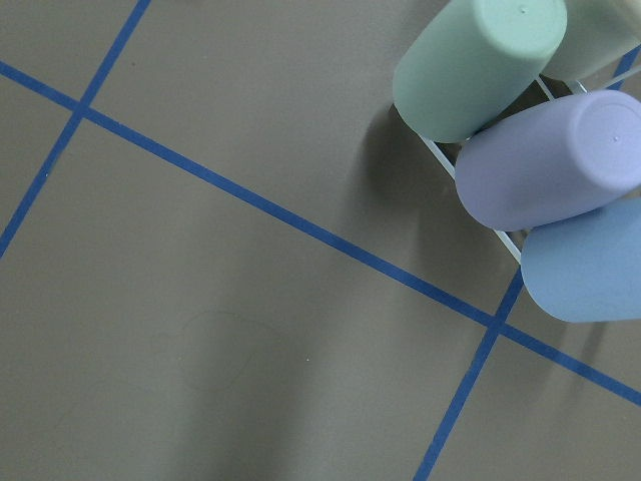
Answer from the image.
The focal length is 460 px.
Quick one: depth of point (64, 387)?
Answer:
38.3 centimetres
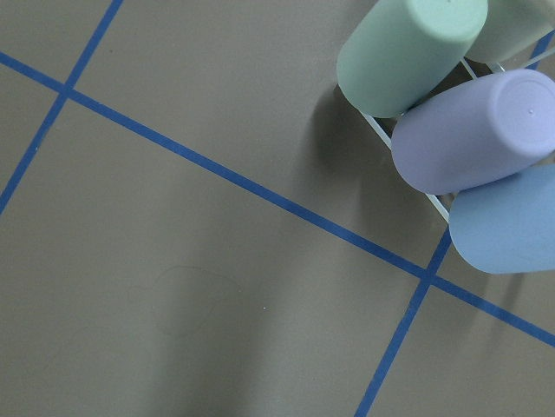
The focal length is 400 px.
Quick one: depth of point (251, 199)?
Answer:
38.7 centimetres
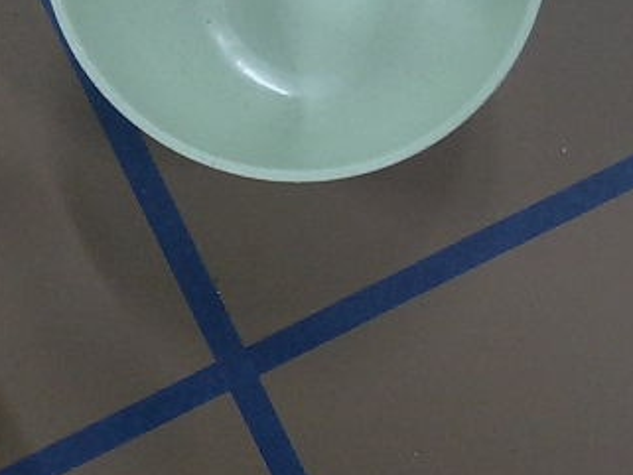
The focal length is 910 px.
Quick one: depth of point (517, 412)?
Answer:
29.1 centimetres
